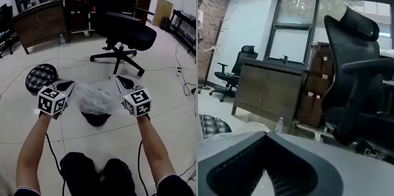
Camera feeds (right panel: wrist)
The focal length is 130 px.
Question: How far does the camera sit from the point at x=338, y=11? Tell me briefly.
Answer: The camera sees the point at x=338, y=11 at a depth of 2420 millimeters.

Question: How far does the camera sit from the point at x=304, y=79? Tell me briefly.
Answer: The camera sees the point at x=304, y=79 at a depth of 1387 millimeters.

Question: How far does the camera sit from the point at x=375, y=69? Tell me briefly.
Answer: The camera sees the point at x=375, y=69 at a depth of 370 millimeters.

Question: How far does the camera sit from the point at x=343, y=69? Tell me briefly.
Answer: The camera sees the point at x=343, y=69 at a depth of 494 millimeters.

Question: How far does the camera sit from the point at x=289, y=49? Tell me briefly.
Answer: The camera sees the point at x=289, y=49 at a depth of 2687 millimeters.

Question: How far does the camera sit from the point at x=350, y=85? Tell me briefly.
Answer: The camera sees the point at x=350, y=85 at a depth of 693 millimeters.

